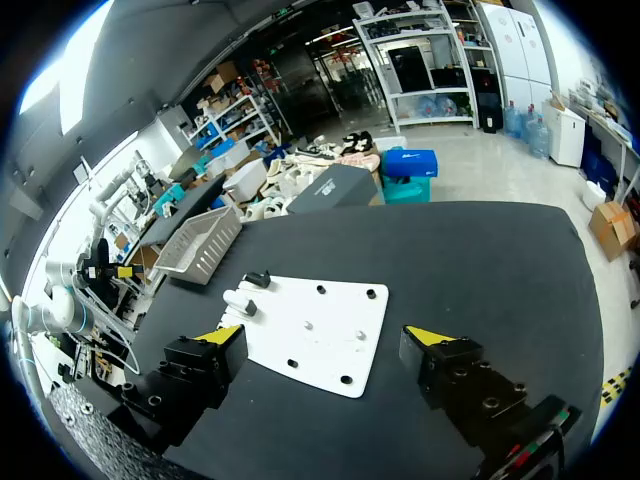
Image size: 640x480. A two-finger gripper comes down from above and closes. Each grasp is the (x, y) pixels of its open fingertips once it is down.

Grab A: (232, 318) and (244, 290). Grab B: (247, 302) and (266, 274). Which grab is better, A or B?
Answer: A

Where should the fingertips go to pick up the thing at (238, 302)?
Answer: [[238, 317], [250, 295]]

